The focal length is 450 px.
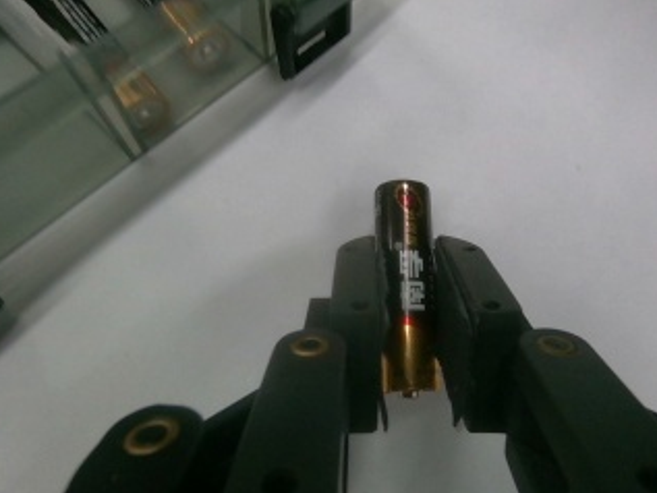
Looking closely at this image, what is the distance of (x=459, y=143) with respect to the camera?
0.452 ft

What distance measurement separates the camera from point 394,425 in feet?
0.367

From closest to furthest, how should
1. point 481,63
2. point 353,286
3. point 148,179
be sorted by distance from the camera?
point 353,286, point 148,179, point 481,63

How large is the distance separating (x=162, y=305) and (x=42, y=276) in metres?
0.030

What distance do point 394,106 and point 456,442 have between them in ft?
0.323

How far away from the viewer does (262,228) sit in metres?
0.125

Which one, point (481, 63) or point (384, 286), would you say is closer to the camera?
point (384, 286)

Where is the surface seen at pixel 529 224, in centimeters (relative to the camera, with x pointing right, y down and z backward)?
(6.1, -0.7, -13.1)

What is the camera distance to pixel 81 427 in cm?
10.8

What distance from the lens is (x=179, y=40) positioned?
4.01 inches

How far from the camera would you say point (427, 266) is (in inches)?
3.55

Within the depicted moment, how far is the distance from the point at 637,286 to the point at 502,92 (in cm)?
7.5

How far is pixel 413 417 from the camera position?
0.113 m

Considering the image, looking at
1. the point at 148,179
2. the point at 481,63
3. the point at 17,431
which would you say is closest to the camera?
the point at 17,431

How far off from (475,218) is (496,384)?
68 millimetres

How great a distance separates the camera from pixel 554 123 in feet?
0.469

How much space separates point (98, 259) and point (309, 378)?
0.082 m

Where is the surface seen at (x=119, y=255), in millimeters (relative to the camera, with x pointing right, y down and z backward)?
(-54, 2, -120)

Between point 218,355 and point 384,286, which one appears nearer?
point 384,286

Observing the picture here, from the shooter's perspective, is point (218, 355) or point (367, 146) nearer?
point (218, 355)

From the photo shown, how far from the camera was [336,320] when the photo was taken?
0.072 meters

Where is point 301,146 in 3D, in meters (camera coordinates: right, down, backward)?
(-0.008, -0.030, -0.133)

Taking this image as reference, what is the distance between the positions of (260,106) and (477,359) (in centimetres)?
10.0
